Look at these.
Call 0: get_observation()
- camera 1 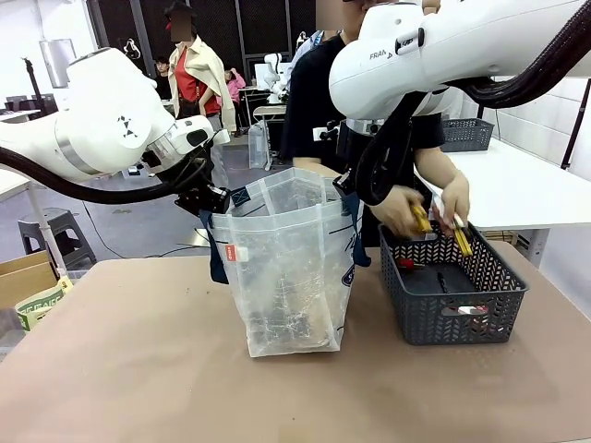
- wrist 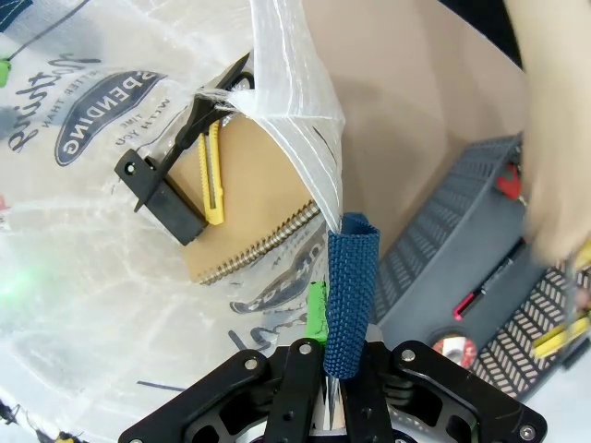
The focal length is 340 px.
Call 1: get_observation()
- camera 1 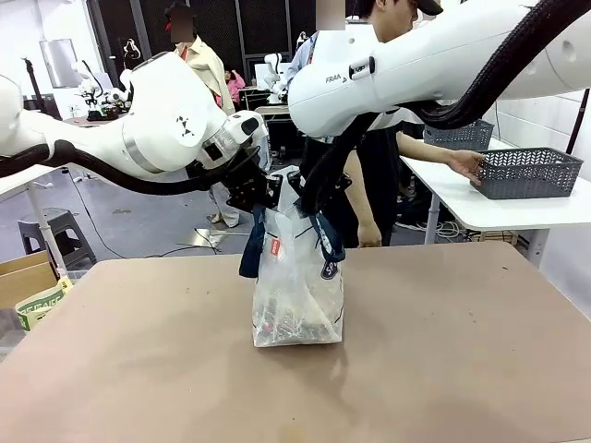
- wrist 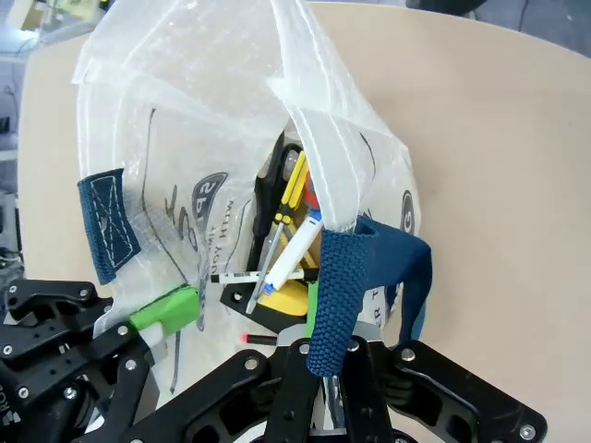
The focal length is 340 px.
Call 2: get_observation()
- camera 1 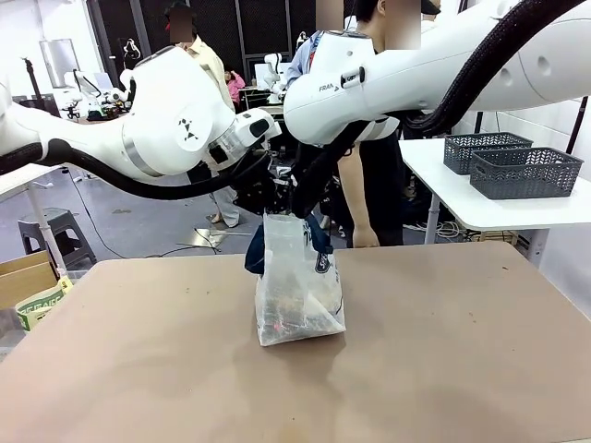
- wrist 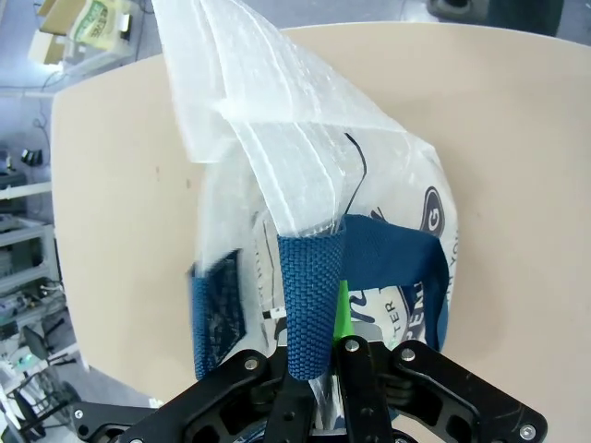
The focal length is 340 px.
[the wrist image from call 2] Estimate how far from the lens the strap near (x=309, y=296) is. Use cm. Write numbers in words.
Nine centimetres.
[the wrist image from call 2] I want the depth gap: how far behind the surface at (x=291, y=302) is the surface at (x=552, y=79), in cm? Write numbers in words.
Seventeen centimetres.
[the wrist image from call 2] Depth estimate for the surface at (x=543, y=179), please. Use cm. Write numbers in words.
Twenty-eight centimetres.
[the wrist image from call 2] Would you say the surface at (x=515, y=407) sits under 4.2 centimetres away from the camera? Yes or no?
No.
